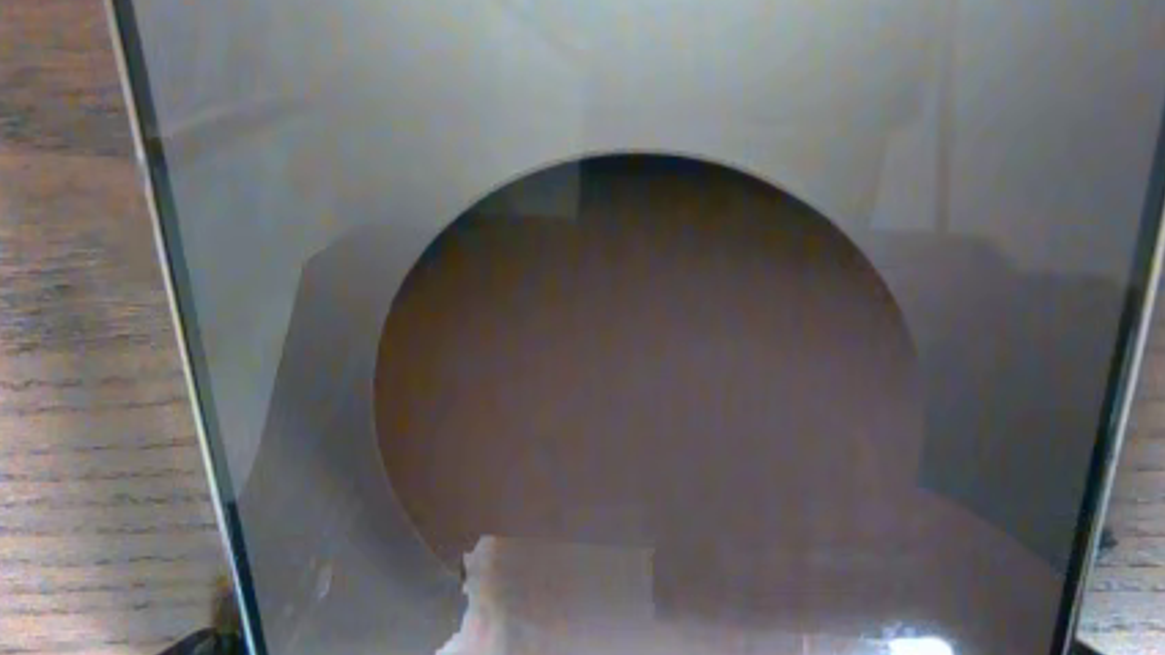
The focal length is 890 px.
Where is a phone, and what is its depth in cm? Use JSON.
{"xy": [664, 165], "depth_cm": 7.1}
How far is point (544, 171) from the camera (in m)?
0.071
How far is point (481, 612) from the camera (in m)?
0.087
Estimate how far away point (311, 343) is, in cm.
7.7
